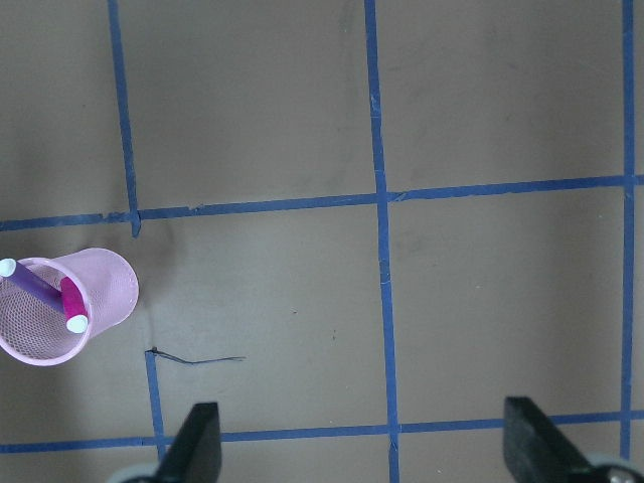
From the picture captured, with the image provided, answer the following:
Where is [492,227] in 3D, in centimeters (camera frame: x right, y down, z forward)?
(16.5, -1.3, 46.0)

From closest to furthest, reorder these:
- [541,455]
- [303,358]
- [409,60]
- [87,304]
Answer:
[541,455], [87,304], [409,60], [303,358]

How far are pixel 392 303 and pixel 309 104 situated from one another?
21.3 cm

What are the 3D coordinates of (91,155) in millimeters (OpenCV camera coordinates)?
(-230, -85, 462)

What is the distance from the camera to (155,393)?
1.609ft

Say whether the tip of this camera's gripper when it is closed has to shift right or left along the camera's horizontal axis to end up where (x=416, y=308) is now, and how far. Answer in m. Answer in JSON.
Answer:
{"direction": "right", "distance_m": 0.081}

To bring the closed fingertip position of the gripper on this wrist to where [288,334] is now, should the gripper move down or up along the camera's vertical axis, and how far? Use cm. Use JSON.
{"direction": "down", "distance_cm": 3.8}

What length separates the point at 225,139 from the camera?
45.6 cm

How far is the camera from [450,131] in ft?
1.476

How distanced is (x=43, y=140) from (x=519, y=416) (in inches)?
19.33

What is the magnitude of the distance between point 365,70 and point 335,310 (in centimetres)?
23.6

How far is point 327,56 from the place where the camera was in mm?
444

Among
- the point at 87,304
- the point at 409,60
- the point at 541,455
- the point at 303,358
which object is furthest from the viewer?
the point at 303,358

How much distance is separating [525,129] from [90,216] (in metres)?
0.436

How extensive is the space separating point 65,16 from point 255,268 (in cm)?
30.2

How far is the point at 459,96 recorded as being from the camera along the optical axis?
44.5 centimetres

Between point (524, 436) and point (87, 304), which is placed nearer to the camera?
point (524, 436)

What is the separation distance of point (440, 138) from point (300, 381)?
28.2cm

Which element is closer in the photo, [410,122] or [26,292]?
[26,292]

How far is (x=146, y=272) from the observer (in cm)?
47.5

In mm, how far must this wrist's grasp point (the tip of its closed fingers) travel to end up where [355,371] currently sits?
331

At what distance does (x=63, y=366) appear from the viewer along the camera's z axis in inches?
19.29

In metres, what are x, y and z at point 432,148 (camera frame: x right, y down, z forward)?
(0.104, -0.090, 0.452)

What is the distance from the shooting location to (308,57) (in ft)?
1.460

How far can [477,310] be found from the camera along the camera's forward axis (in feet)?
1.543

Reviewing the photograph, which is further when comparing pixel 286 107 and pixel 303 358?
pixel 303 358

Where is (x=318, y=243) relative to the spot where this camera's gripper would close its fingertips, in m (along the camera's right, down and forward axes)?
(-0.017, -0.056, 0.306)
